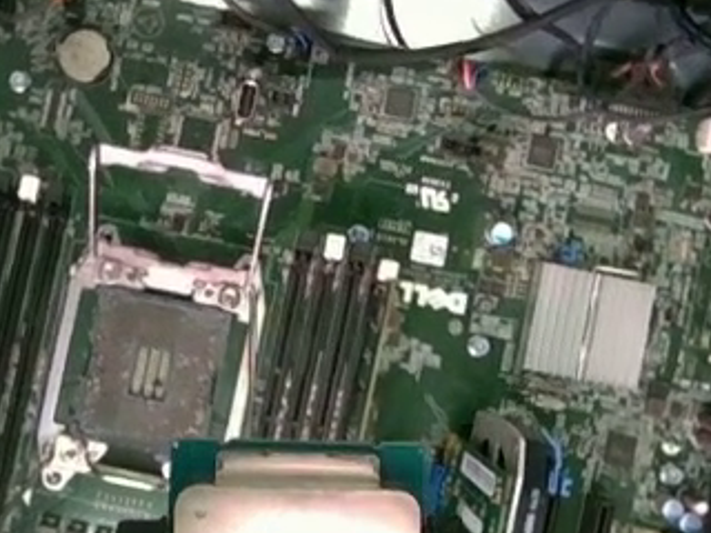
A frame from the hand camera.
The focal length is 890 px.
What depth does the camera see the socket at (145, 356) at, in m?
Estimated at 0.331 m.
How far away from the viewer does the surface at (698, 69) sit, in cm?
Close to 35.2 cm.
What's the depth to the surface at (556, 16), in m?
I'd estimate 0.329 m.
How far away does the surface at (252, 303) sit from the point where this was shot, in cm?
The surface at (252, 303) sits about 33.3 cm away.
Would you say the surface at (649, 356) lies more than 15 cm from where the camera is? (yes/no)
yes
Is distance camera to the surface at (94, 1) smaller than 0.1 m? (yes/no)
no
